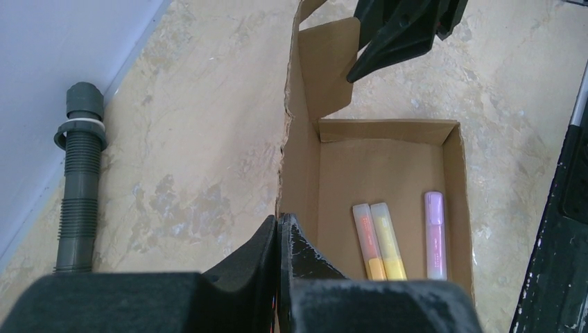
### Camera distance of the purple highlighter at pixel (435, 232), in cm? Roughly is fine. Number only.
39

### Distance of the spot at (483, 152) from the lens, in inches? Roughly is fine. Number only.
17

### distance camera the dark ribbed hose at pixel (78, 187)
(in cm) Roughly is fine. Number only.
45

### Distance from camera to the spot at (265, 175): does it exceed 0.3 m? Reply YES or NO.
YES

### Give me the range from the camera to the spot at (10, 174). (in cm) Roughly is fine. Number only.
47

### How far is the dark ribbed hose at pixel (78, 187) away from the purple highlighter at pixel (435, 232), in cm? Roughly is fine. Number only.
52

